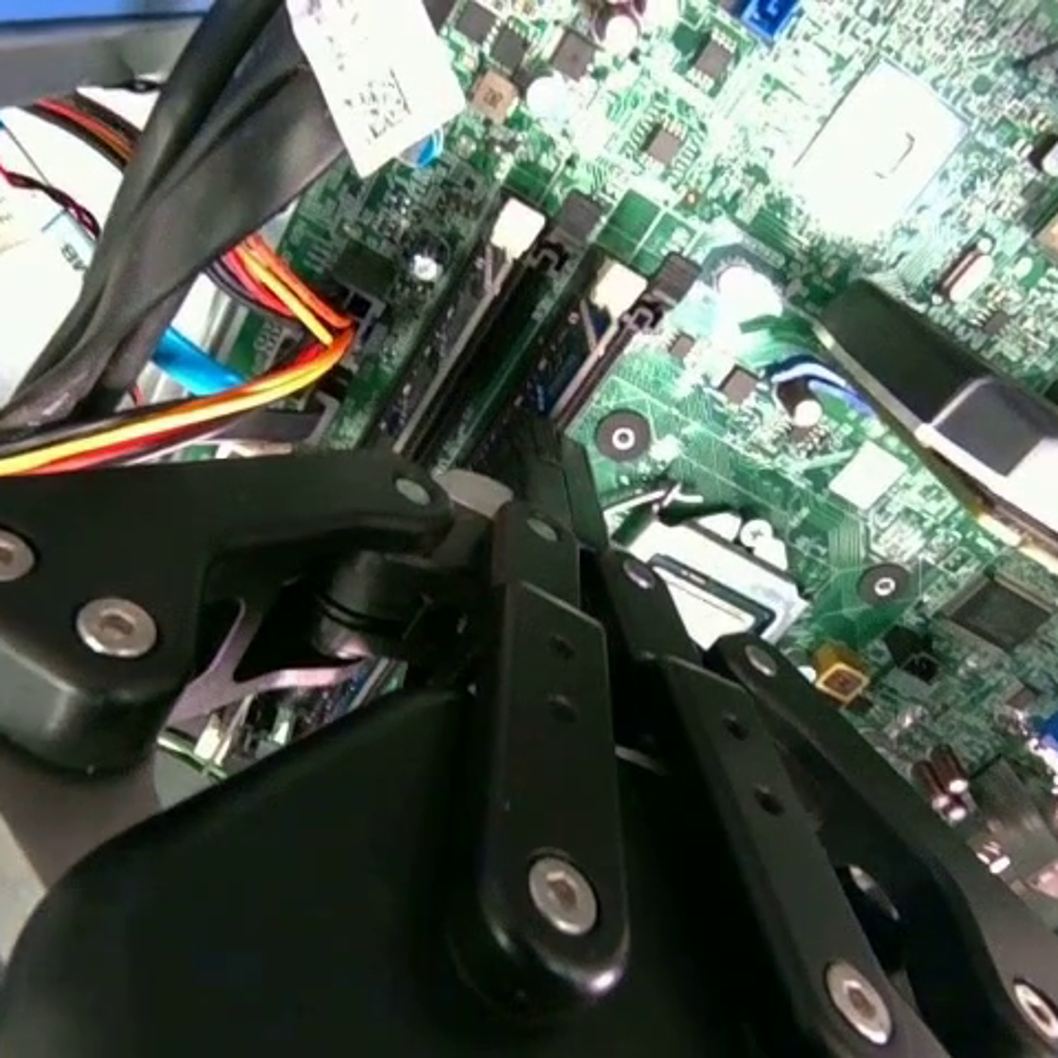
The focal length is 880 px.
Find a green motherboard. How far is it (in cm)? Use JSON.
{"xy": [887, 142], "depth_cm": 15.5}
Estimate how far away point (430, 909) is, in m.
0.066
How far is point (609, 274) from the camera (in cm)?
14.9
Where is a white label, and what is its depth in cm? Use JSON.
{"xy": [378, 56], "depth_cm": 8.4}
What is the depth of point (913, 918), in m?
0.094
